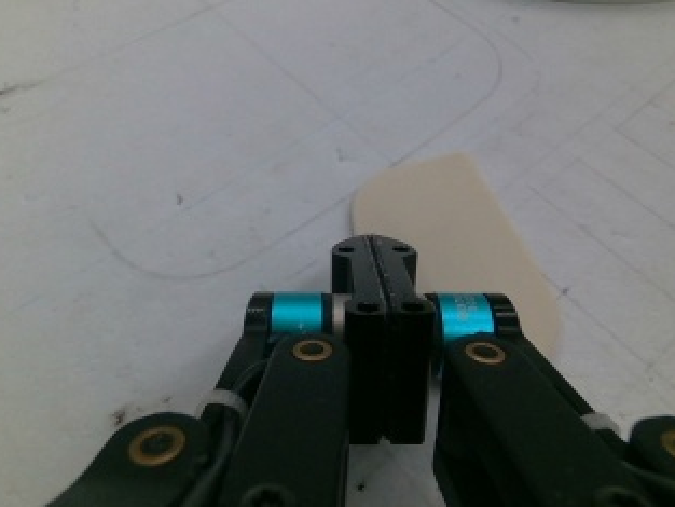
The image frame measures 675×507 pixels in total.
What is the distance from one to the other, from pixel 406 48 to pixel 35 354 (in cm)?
14.7

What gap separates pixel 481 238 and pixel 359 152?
0.044 metres

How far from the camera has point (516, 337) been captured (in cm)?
8.1

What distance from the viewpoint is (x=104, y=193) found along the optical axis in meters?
0.130

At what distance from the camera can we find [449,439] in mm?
72

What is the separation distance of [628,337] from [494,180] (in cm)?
5.3

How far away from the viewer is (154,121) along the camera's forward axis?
0.145m

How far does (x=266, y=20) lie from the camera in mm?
172

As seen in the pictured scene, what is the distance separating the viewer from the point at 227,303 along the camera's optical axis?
114 millimetres

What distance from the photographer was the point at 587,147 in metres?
0.143

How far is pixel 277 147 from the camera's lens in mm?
140

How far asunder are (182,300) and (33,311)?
0.120 feet

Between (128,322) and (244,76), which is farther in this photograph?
(244,76)

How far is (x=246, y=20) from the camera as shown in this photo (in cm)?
17.2

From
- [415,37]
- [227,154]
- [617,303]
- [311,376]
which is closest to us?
[311,376]

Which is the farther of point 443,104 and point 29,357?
point 443,104

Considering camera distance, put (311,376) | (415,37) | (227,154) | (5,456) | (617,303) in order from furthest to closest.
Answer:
1. (415,37)
2. (227,154)
3. (617,303)
4. (5,456)
5. (311,376)

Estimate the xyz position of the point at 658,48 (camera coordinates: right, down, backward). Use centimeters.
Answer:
(11.3, -7.2, -16.7)

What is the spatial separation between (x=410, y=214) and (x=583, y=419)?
0.079 meters

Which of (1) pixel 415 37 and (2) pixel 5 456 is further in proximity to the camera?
(1) pixel 415 37

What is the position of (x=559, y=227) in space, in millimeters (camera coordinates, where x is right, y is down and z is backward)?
(60, -7, -128)

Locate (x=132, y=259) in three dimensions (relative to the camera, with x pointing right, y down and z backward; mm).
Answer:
(-53, 2, -120)

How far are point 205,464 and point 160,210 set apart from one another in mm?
89
